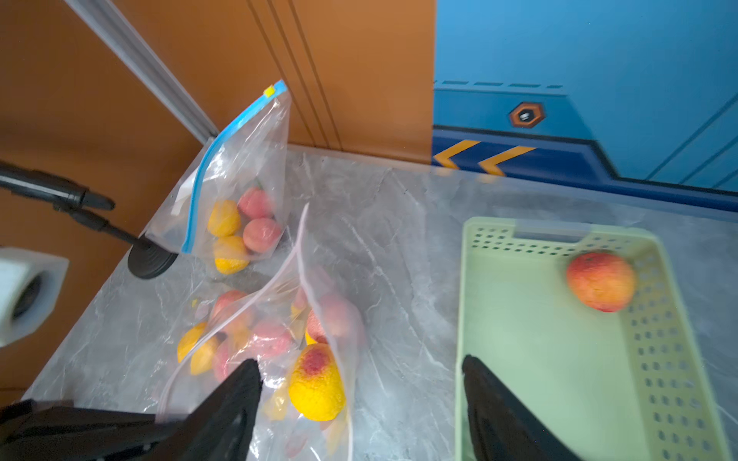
To move the peach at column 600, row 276 away from the middle of the image, do I slide it left or right?
Answer:
right
Which way, left or right, should the robot turn its wrist to bring the peach to the middle of the picture?
Answer:
right
